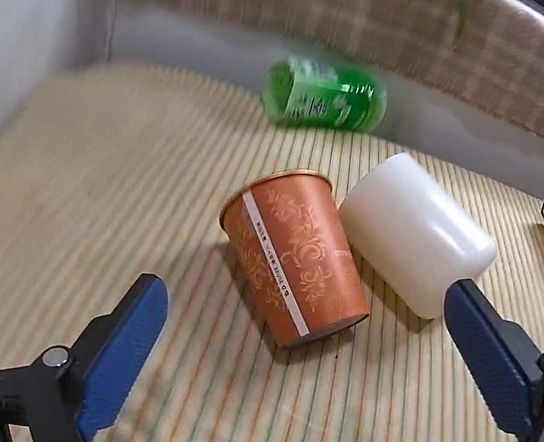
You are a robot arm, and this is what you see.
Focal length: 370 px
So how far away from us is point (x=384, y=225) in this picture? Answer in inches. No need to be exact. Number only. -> 9
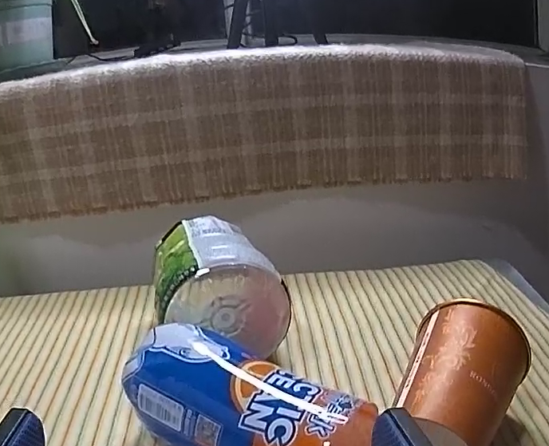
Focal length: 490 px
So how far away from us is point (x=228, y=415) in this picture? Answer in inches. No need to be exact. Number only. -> 8
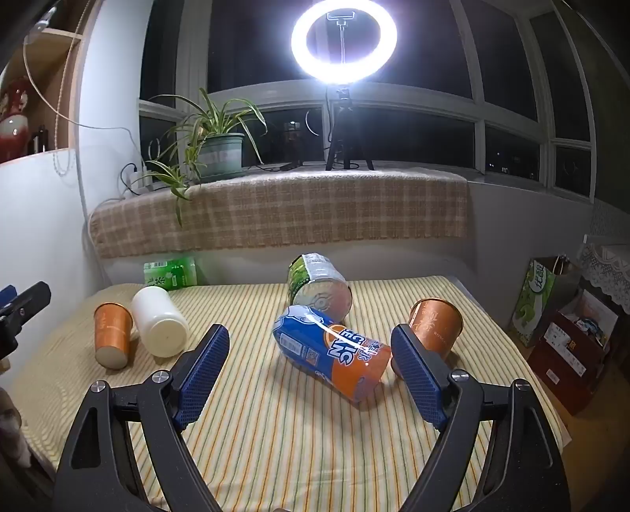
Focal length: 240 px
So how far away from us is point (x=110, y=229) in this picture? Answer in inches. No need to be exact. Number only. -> 18
